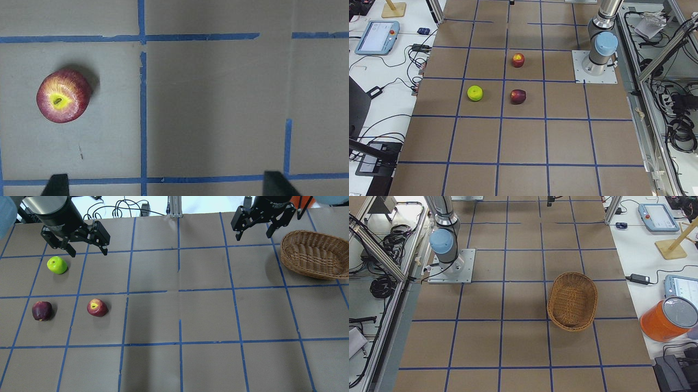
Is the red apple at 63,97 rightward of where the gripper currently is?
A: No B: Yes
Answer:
A
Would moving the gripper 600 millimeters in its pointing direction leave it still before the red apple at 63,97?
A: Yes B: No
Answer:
B
